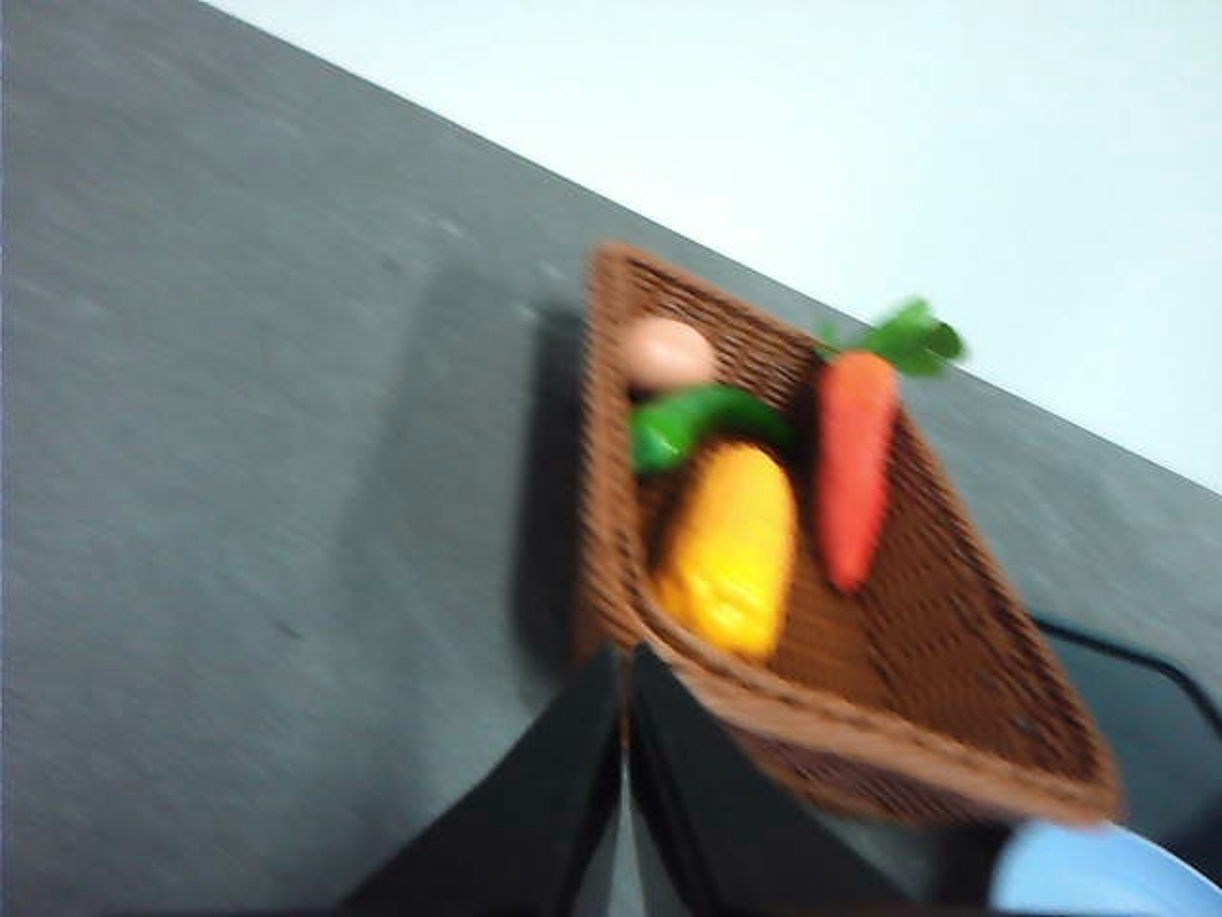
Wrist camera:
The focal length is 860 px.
left or right: which way does the orange-yellow corn go to reach the brown wicker basket at (953, 669)? Return JSON.

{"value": "right"}

To place the brown wicker basket at (953, 669) at the red-orange carrot, would a person move it down or up in the picture? Return JSON.

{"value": "up"}

Looking at this image, is the red-orange carrot narrow enough for a gripper whose fingers open to 64 mm? Return JSON.

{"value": true}

Considering only horizontal position, should the red-orange carrot be moved right or left to be centred in the frame? Return JSON.

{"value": "left"}

